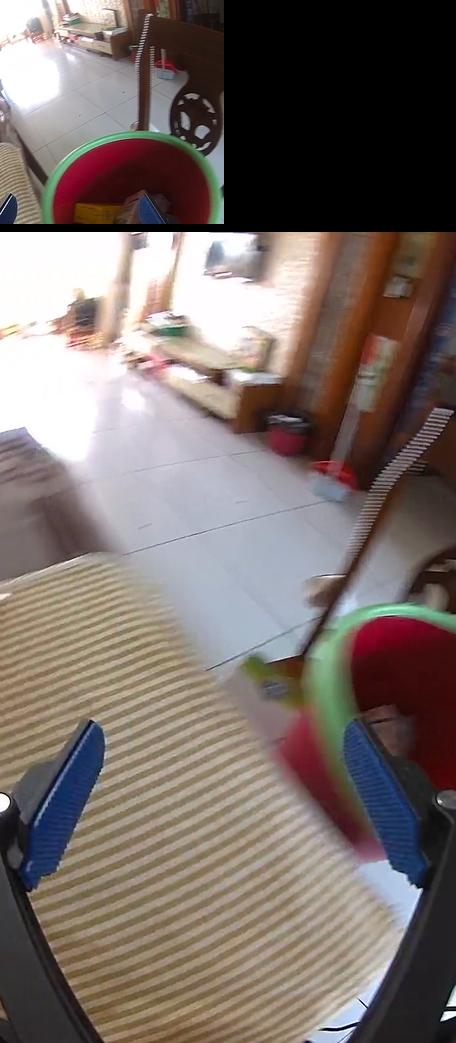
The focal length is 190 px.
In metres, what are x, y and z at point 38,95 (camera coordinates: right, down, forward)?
(-0.900, -0.230, 2.173)

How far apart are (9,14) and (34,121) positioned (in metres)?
4.108

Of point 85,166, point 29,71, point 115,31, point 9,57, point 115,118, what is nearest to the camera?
point 85,166

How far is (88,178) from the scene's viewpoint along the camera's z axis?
32.2cm

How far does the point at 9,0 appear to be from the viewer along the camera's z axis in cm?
382.3

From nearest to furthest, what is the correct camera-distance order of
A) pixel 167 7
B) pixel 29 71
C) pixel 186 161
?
pixel 186 161
pixel 167 7
pixel 29 71

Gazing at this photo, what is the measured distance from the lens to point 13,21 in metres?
4.170

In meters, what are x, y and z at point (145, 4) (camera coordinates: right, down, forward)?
(0.453, -1.313, 1.955)

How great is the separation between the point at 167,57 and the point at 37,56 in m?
2.600

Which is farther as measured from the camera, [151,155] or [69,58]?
[69,58]

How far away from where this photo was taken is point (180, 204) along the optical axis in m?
0.299

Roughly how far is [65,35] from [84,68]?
1484mm

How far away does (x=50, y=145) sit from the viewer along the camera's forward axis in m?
1.450

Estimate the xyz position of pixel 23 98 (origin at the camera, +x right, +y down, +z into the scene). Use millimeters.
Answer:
(-1125, -211, 2195)

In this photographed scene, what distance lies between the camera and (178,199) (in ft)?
1.012

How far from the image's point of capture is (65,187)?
0.877ft

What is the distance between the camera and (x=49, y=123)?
1.681m

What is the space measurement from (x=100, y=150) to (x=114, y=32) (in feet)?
8.013

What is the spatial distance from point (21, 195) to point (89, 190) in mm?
133

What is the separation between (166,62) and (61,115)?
1311mm

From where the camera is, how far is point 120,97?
1853 millimetres

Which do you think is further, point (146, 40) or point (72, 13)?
point (72, 13)

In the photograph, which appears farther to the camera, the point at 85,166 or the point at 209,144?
the point at 209,144
